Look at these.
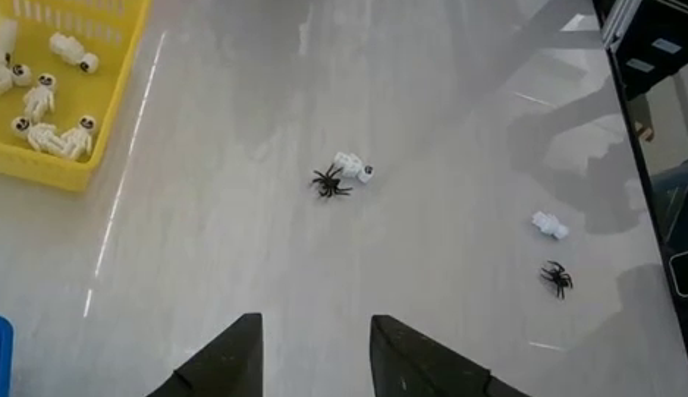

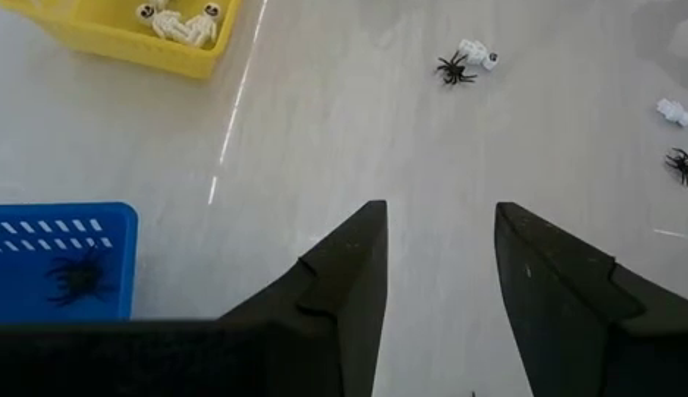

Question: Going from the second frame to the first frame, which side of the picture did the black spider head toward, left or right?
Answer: Left.

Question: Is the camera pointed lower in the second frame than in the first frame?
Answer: Yes.

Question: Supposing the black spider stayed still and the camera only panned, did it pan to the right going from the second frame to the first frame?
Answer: Yes.

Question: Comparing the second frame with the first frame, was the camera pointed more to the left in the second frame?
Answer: Yes.

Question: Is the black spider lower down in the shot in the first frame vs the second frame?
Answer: Yes.

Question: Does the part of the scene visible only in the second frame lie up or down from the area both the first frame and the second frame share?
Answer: Down.

